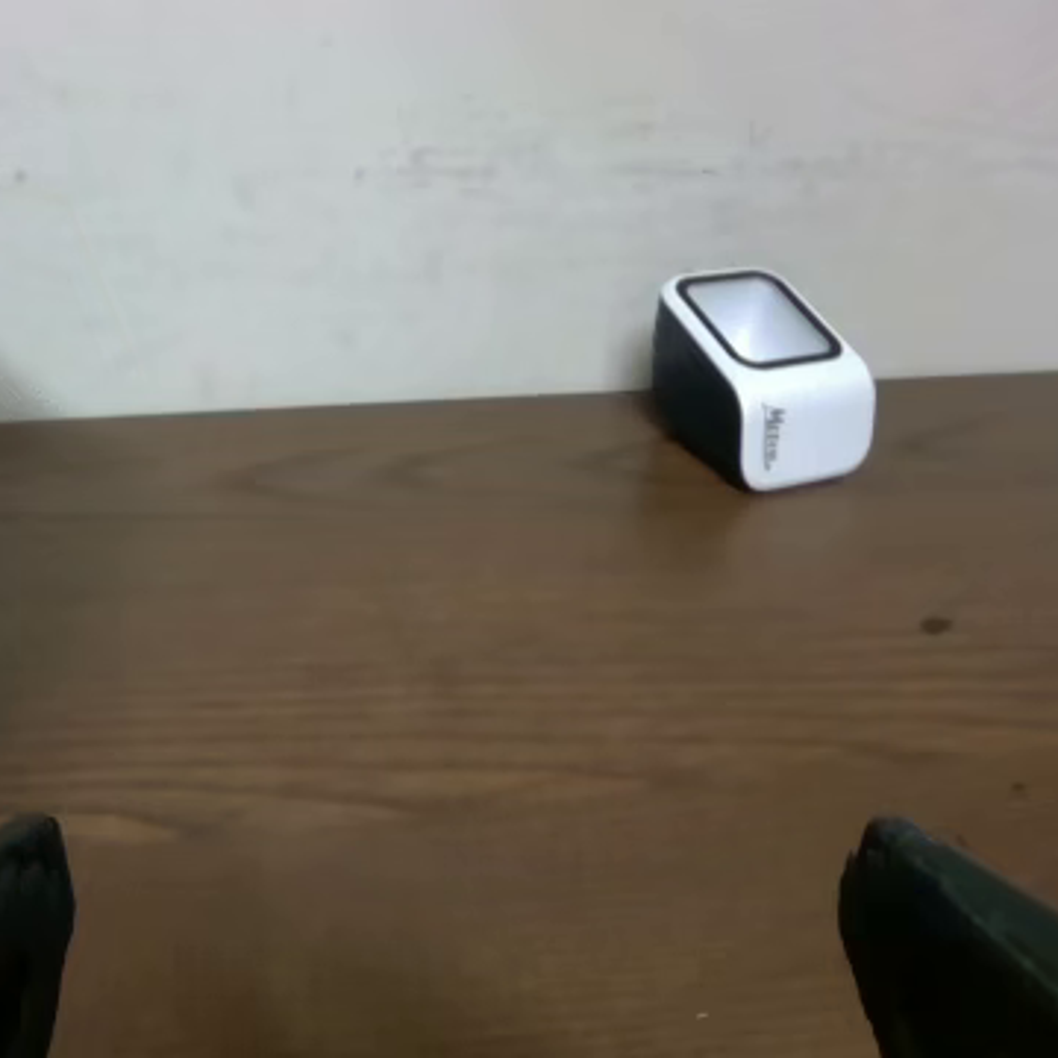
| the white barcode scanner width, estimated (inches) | 5 |
